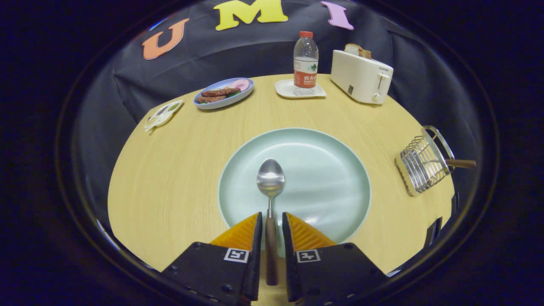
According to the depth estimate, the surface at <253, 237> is 96 millimeters from the camera.
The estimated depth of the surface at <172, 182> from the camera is 208 millimeters.
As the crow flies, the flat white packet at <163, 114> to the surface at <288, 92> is 474 millimeters.
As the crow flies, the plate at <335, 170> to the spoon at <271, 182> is 101 millimeters.
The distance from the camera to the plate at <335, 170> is 198 millimeters.
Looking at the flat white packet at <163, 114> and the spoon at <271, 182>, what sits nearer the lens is the spoon.
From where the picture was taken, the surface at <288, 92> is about 374 millimeters away.
